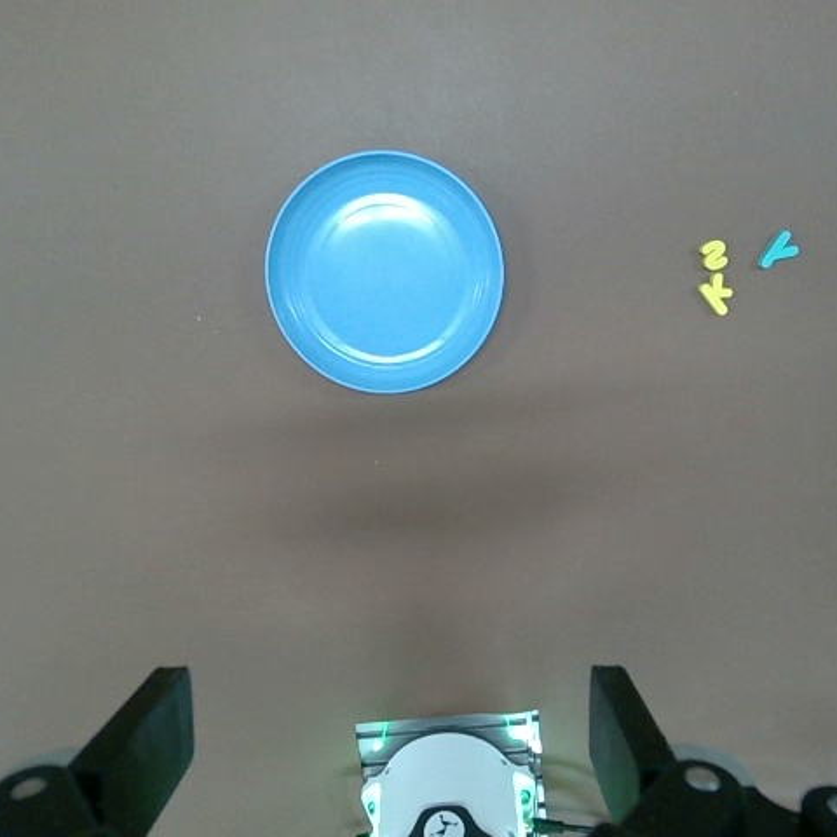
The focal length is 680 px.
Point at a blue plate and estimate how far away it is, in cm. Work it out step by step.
Position in the image: (386, 262)
Edge pixels: (385, 150), (385, 393)
Apparent size = 393 - 150 = 243 px
Real size ≈ 19.9 cm
Depth = focal length × real size / apparent size = 680 × 19.9 / 243 = 55.7 cm
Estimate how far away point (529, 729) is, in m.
0.716
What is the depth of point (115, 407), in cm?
61.5
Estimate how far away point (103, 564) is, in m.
0.658
